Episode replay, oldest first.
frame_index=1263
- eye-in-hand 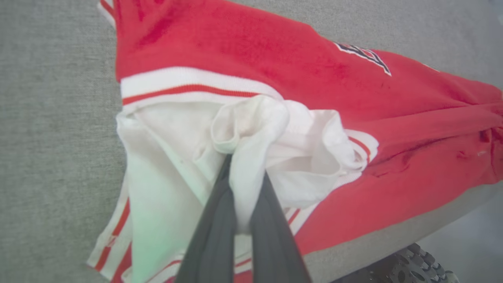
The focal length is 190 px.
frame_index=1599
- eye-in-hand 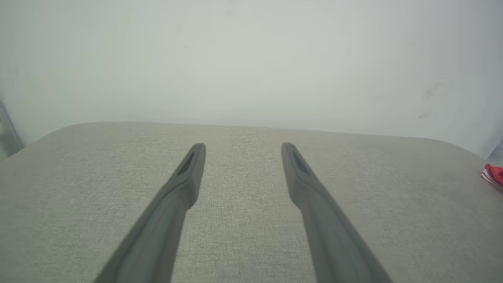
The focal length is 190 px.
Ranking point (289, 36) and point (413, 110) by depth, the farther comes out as point (413, 110).
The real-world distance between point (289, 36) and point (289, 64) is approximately 7.5 centimeters.
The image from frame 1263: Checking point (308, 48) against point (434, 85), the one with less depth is point (308, 48).
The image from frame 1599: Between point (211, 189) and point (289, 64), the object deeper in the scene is point (289, 64).
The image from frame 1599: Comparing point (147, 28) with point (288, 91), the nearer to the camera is point (147, 28).
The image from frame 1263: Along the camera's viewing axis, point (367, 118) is 16.1 centimeters out.
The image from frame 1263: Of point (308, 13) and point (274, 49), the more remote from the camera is point (308, 13).
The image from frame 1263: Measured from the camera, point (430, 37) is 22.0 centimeters away.
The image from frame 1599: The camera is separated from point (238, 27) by 53.0 centimeters.
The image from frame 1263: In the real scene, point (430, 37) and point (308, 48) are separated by 19.8 centimeters, point to point.
